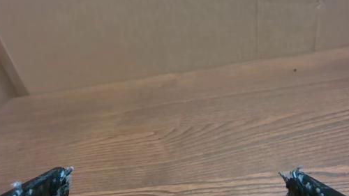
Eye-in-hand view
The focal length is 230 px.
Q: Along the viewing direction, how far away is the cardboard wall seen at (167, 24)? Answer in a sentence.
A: I'd say 57.0 centimetres.
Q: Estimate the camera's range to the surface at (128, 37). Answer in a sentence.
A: It's 59.2 centimetres away.
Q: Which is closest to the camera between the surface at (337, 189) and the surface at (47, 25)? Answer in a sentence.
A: The surface at (337, 189) is closer.
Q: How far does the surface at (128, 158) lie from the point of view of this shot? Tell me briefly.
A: 35.9 centimetres from the camera.
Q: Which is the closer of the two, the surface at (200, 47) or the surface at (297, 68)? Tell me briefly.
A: The surface at (297, 68), I think.
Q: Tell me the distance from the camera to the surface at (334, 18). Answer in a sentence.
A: The surface at (334, 18) sits about 53.6 centimetres away.
